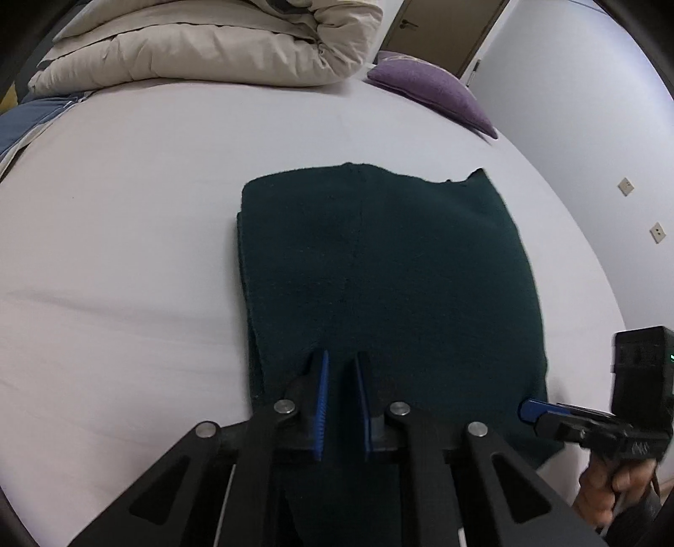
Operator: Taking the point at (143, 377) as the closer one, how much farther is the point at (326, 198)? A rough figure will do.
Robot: I'd say 5 centimeters.
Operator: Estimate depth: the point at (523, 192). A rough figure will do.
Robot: 46 centimeters or so.
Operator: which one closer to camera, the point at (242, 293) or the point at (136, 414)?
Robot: Closer: the point at (136, 414)
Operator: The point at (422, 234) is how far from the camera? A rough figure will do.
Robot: About 16 centimeters from the camera.
